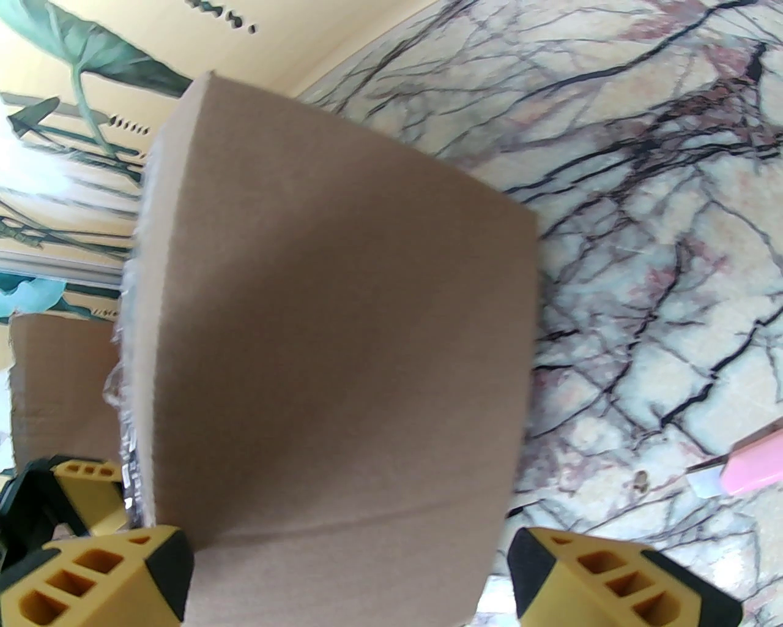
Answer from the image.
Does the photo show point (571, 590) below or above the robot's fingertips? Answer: below
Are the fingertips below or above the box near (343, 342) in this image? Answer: below
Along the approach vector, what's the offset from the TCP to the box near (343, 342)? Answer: 4 cm
